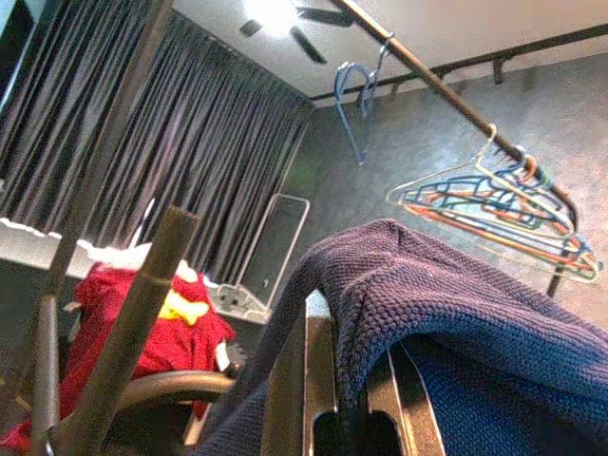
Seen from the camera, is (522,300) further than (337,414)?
Yes

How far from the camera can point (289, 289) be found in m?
0.138

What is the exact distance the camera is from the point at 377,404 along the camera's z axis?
0.213ft

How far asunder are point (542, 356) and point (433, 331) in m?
0.027

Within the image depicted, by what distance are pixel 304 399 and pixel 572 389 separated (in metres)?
0.066

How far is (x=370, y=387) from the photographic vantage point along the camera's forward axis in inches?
2.67

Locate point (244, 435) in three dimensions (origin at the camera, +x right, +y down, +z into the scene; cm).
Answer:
(-1.7, 5.6, 10.3)

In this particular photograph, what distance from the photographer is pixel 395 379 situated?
0.068 m

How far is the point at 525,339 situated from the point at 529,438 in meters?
0.029

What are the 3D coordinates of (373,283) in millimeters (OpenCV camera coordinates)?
(14, 12, 80)

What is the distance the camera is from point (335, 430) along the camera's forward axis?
66 mm

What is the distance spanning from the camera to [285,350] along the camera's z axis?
78mm

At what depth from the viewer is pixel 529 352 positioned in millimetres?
82

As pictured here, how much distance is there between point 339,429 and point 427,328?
2.5cm

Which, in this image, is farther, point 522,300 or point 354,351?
point 522,300

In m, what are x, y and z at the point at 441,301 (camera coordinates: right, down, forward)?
(0.026, 0.015, 0.075)

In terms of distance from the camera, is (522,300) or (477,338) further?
(522,300)

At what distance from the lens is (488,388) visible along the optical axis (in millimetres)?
89

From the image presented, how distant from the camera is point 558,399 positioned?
0.293 feet

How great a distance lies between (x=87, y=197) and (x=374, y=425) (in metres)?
0.804
